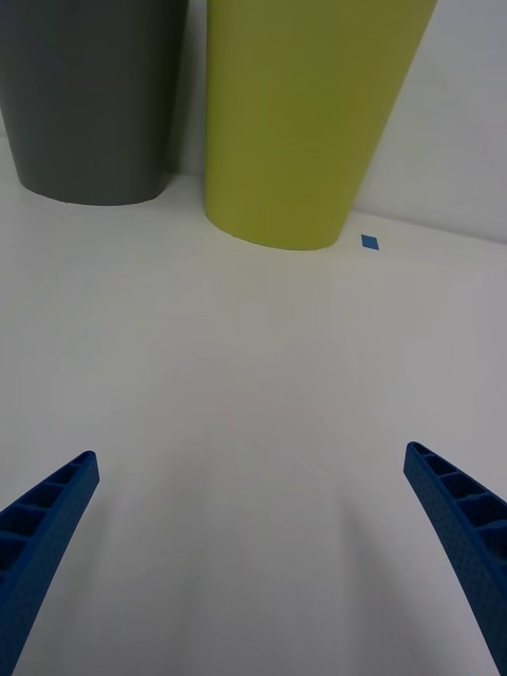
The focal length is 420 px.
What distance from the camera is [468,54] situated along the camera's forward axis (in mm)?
443

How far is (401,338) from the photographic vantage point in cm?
32.2

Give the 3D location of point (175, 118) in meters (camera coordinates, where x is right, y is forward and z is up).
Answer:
(-0.094, 0.509, 0.272)

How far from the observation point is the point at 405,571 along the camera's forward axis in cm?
17.5

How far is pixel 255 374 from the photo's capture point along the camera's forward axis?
25.9 centimetres

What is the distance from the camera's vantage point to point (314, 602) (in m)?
0.159

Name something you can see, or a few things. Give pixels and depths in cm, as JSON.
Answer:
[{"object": "yellow-green bin", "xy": [295, 127], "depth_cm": 34.0}, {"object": "gray bin", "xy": [89, 105], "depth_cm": 35.7}]

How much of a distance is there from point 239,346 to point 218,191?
0.201m

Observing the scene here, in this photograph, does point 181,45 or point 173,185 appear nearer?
point 181,45

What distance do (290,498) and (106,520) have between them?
0.082m

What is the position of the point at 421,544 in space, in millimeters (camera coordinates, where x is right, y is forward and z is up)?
(77, 187, -94)

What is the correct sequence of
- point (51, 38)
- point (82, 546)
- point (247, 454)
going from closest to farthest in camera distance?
point (82, 546), point (247, 454), point (51, 38)

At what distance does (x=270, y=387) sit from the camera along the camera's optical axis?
0.252 m

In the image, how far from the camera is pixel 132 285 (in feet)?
1.034

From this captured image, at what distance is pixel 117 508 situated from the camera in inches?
6.90

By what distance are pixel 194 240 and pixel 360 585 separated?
318 mm

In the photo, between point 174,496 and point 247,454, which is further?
point 247,454
